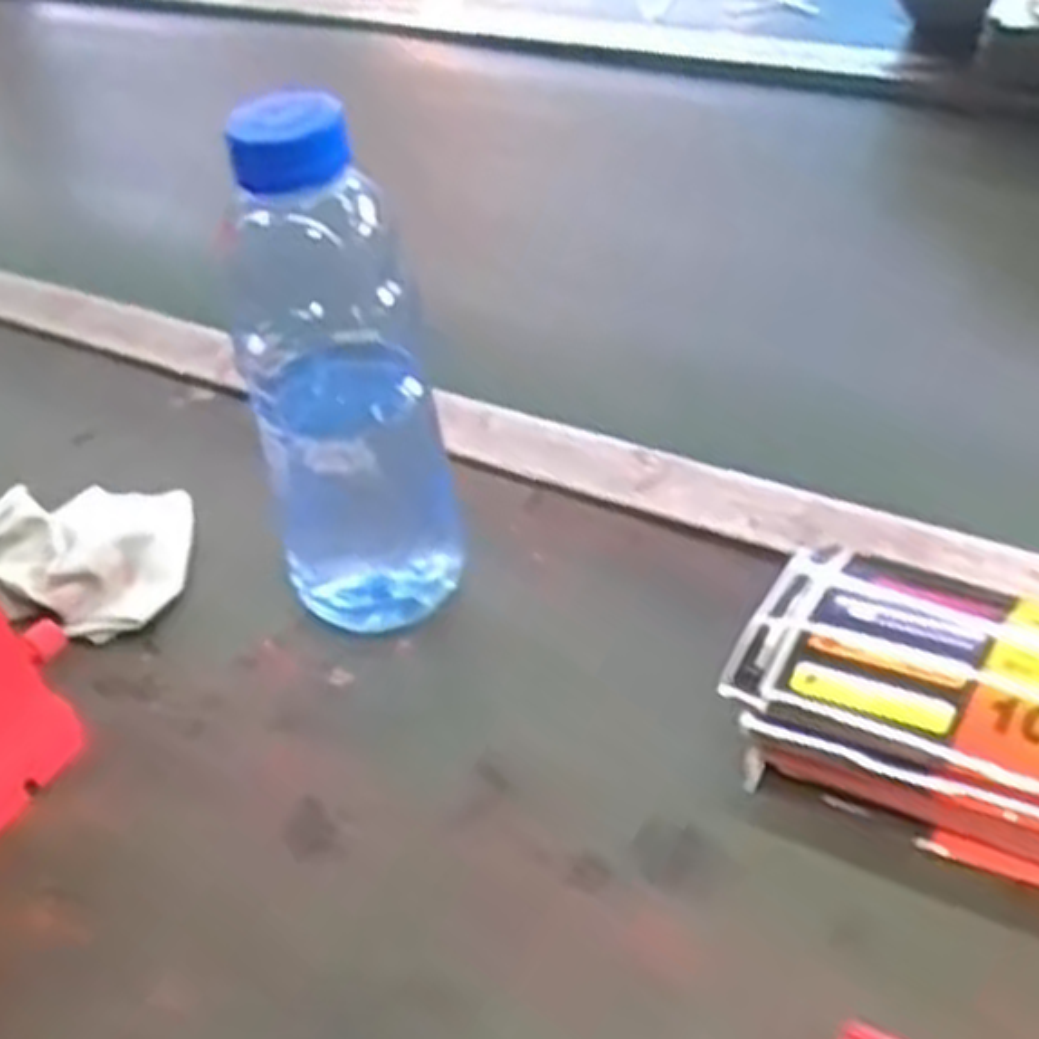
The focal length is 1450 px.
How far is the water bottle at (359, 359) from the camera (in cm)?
54.9
